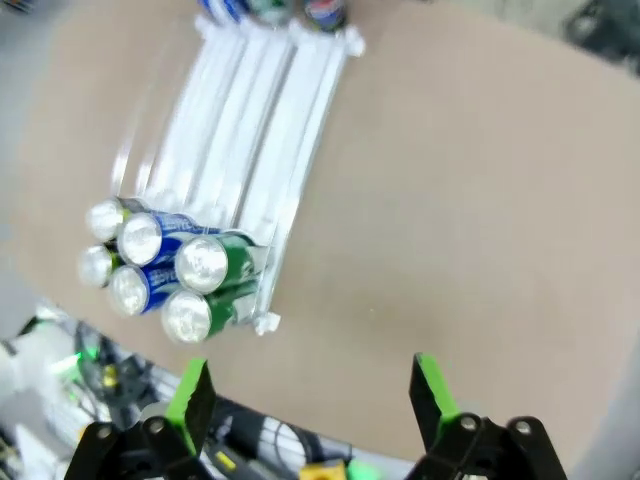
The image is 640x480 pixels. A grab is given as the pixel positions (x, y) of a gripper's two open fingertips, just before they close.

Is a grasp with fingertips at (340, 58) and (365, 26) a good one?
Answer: Yes

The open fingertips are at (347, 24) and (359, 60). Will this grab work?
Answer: No

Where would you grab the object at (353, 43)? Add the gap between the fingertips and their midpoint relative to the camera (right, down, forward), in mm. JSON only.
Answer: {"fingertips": [[337, 58], [367, 26]], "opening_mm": 61, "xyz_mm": [39, -258, 404]}

